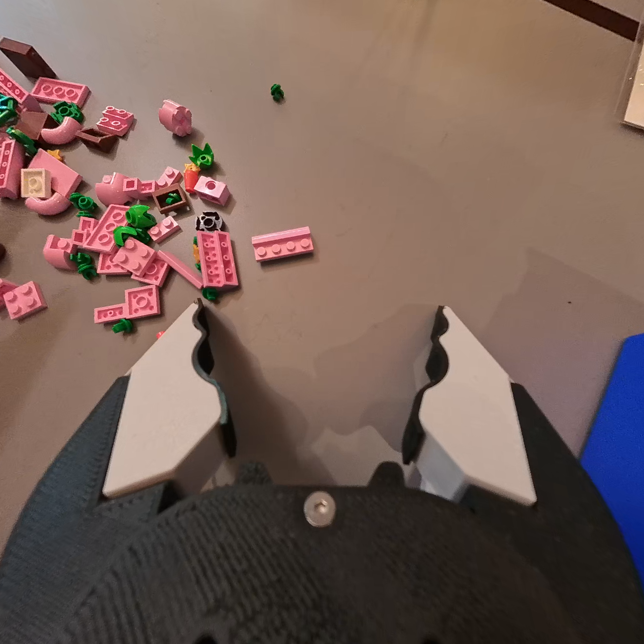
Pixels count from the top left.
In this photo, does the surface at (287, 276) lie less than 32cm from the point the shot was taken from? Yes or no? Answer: yes
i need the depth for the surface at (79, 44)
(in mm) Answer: 186mm
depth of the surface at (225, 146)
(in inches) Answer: 6.7in
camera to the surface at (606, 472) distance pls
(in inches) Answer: 4.5in
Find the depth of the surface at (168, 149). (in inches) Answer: 6.7in
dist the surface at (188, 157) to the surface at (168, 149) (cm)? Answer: 1.4cm
